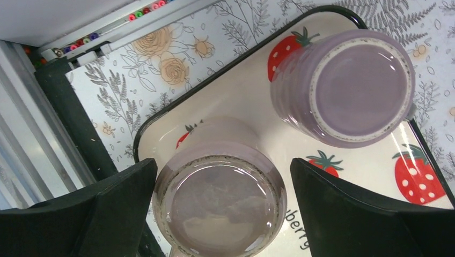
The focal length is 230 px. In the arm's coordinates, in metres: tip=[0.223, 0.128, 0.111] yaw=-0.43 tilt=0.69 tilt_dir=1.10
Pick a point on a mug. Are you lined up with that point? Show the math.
Mug: pixel (218, 202)
Where the gripper would land, going straight down: (225, 159)
Error right in the image ≈ -0.004 m
Error up in the image ≈ -0.013 m
Image right, in the arm's axes = (cos(yaw), sin(yaw)) = (cos(-0.43), sin(-0.43)) = (0.909, -0.417)
Image up, in the arm's axes = (-sin(yaw), cos(yaw)) = (0.417, 0.909)
Move = error right · image right + error up · image up = -0.004 · (0.909, -0.417) + (-0.013) · (0.417, 0.909) = (-0.009, -0.010) m
Goal = tip + move = (0.223, 0.128) + (-0.009, -0.010) = (0.214, 0.118) m
Length of the move = √((-0.009)² + (-0.010)²) = 0.013 m
Lined up (within 0.02 m)? 0.013 < 0.02, so yes
